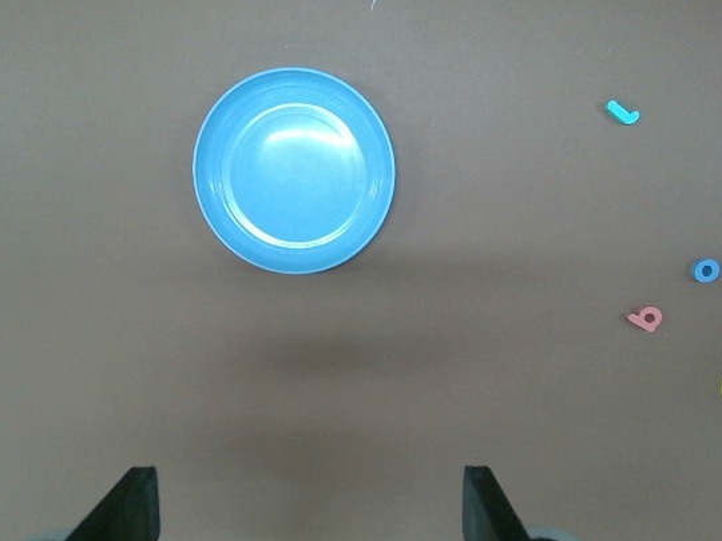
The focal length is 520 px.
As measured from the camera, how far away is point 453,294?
1.803 ft

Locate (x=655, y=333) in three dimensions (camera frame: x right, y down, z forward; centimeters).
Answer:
(31.4, 6.7, 55.8)

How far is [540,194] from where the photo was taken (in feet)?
1.740

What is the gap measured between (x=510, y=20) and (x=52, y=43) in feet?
1.462

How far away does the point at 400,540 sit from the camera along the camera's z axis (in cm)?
60.6

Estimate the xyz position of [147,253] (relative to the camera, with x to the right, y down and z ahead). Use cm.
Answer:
(-22.6, -1.8, 54.2)

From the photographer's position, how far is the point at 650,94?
51.0 centimetres

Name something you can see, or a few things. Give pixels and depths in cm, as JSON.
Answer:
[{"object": "blue plate", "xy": [296, 171], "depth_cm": 52.2}]

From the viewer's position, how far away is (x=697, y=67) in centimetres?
50.5

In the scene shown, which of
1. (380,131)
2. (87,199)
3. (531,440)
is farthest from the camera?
(531,440)

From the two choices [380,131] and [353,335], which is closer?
[380,131]

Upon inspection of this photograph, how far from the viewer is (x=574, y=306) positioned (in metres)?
0.552

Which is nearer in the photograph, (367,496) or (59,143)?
(59,143)

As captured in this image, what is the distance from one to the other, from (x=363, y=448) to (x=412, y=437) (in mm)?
57

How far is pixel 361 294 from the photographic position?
0.549 meters

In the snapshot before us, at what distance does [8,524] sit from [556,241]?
0.721 m

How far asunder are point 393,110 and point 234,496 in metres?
0.467

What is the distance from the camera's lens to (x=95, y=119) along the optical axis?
517 mm
